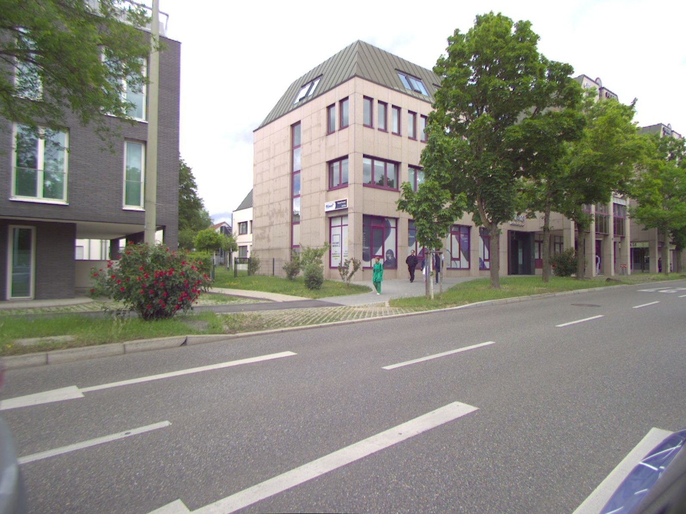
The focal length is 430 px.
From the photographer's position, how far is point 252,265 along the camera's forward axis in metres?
28.8

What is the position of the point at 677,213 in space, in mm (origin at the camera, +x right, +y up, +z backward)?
(23572, 3010, -31985)

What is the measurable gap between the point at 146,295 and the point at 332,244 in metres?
18.0

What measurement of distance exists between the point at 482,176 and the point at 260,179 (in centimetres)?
1815

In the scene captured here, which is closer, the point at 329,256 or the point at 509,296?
the point at 509,296

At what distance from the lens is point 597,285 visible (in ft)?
69.0

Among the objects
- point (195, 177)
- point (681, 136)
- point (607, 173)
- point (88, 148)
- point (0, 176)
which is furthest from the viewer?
point (195, 177)

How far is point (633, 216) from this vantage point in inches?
1594

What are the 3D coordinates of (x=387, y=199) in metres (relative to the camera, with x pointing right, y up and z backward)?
(2.59, 3.24, -25.30)

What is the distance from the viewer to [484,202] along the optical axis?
1895cm

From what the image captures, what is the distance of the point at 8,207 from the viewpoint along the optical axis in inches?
533

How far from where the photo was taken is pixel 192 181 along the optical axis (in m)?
58.7

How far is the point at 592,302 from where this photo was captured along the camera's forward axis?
48.1 ft

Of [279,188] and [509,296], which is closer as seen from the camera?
[509,296]

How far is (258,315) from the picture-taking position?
33.4 ft

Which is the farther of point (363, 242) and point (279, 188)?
point (279, 188)

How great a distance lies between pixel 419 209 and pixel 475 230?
17190 mm

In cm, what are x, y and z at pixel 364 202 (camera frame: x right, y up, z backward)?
(118, 297, -2413)

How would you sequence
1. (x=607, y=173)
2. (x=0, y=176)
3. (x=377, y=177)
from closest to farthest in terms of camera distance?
1. (x=0, y=176)
2. (x=607, y=173)
3. (x=377, y=177)

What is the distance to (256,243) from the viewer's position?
1271 inches

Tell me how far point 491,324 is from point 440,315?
1616 millimetres

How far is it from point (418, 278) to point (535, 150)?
894cm

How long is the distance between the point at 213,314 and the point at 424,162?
9126 mm
